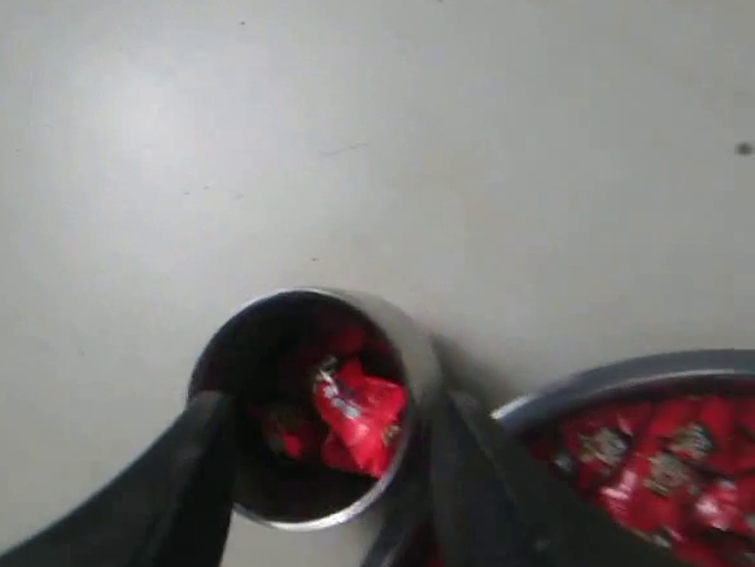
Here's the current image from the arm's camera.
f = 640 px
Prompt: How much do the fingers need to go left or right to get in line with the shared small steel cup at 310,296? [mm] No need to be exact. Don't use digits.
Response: Left: seven millimetres

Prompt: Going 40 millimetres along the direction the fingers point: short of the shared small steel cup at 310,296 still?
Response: Yes

